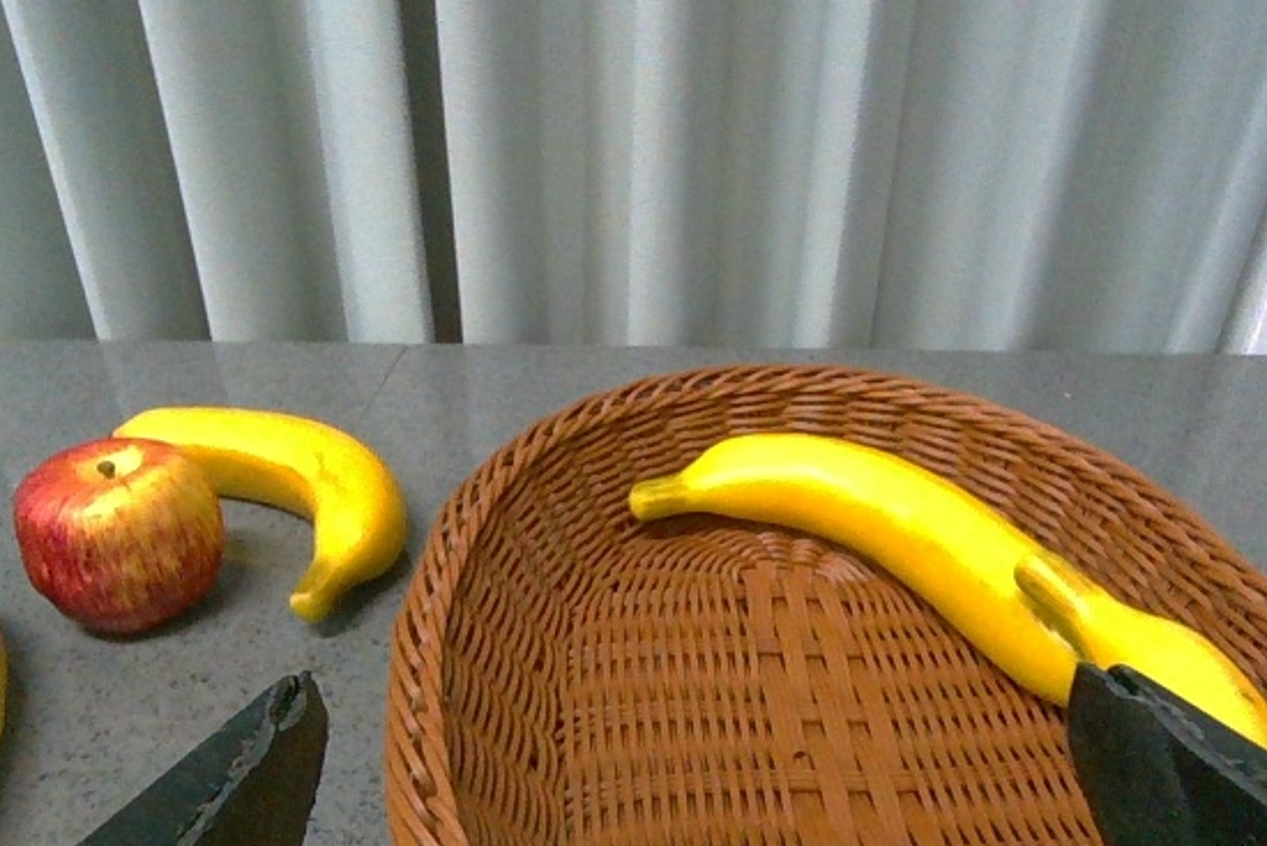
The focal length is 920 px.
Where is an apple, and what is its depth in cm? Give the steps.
Position in the image: (118, 519)
Edges: (98, 441), (144, 627)
Apparent size = √((144 − 98)² + (627 − 441)²) = 192 px
True size ≈ 7.4 cm
Depth = focal length × true size / apparent size = 920 × 7.4 / 192 = 35.5 cm
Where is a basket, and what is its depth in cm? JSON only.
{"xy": [712, 784], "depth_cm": 27.7}
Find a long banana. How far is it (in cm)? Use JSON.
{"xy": [1035, 614], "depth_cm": 29.5}
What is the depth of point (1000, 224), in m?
0.603
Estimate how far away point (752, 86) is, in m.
0.573
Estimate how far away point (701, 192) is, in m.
0.596
